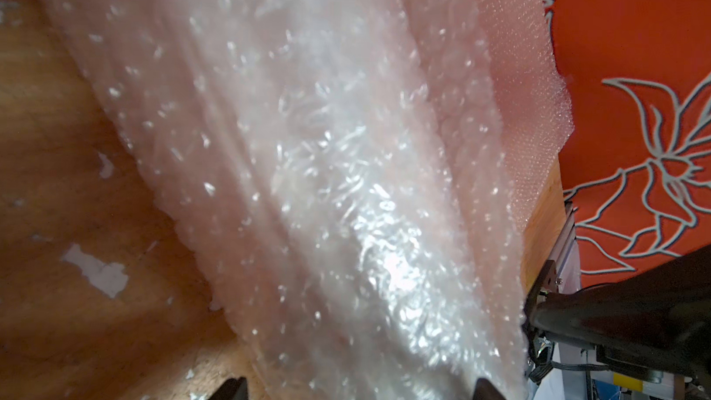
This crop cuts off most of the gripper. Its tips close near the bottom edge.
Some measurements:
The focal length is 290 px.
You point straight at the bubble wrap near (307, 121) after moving 1.2 cm left and 7.8 cm up.
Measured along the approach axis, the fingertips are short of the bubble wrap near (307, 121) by 0.7 cm.
